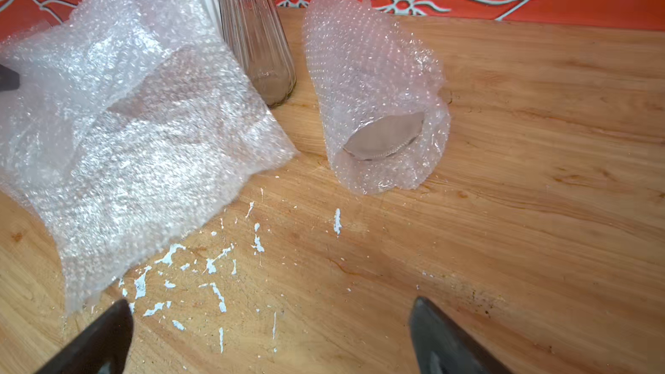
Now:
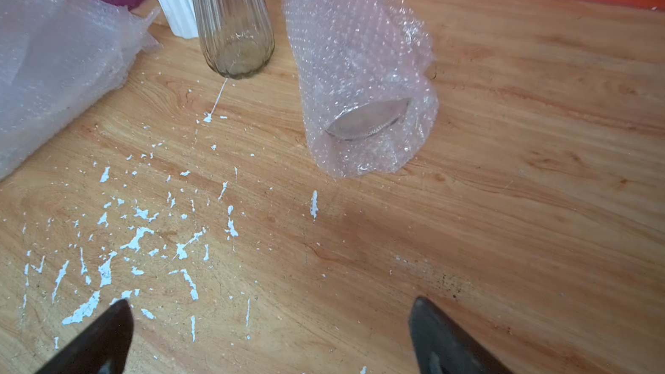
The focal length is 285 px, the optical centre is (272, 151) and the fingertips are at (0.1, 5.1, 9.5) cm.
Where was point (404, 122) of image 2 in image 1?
[420, 139]
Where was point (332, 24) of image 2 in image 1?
[347, 55]
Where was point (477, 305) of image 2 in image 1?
[512, 322]
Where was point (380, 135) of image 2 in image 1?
[399, 155]
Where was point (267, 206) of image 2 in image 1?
[292, 223]
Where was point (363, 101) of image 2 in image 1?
[378, 116]
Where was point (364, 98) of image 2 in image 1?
[379, 113]
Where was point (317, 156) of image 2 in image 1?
[338, 173]
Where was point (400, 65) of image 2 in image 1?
[411, 85]
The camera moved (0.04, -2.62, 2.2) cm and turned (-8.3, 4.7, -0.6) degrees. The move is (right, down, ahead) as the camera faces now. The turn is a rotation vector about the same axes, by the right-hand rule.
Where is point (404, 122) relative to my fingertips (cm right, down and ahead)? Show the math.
Match in image 1: (420, 139)
Lens distortion: small
With the camera's turn undone = (420, 139) rotated by (8.3, -4.7, 0.6) degrees = (394, 100)
Disparity in y = 100 - 122 = -22 px
Pixels from centre = 100 - 151 = -51 px
Depth = (focal length * move down - pixels from centre * move ahead) / disparity = (285 * (-2.62) - (-51) * 2.2) / (-22) = (-746.7 - (-112.2)) / (-22) = -634.5 / (-22) = 28.8 cm
Right of the camera = (x - centre x) * depth / focal length = (404 - 272) * 28.8 / 285 = 13.3 cm
Down from the camera = (y - centre y) * depth / focal length = (122 - 151) * 28.8 / 285 = -2.9 cm
From the fingertips = (right, down, depth) - fingertips = (13.3, -2.9, 28.8) - (0.1, 5.1, 9.5) = (13.2, -8.0, 19.3) cm
Between the fingers? no
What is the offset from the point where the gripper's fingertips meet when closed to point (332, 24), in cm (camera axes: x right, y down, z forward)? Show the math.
Match in image 1: (347, 55)
Lens distortion: small, but non-square pixels can throw off triangulation
Depth ~ 29.1 cm
Right of the camera ~ 6.1 cm
Down from the camera ~ -12.1 cm
From the fingertips = (right, down, depth) - fingertips = (6.1, -12.1, 29.1) - (0.1, 5.1, 9.5) = (6.0, -17.2, 19.6) cm
Between the fingers? no
